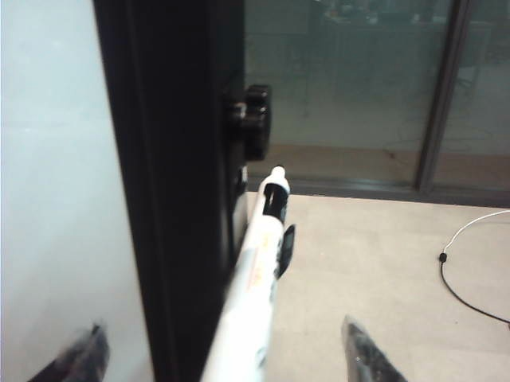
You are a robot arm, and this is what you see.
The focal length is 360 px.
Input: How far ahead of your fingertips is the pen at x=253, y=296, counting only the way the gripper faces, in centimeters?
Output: Approx. 0.8 centimeters.
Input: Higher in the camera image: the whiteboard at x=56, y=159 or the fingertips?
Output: In the camera image, the whiteboard at x=56, y=159 appears higher than the fingertips.
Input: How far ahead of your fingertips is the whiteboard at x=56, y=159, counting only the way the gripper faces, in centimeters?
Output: Approx. 4.0 centimeters.
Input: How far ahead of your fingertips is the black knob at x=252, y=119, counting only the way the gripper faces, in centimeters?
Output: Approx. 2.7 centimeters.
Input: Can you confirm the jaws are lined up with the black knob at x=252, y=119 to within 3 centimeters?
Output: nope
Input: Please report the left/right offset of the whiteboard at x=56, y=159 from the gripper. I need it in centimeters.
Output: Roughly 5.6 centimeters left for the whiteboard at x=56, y=159.
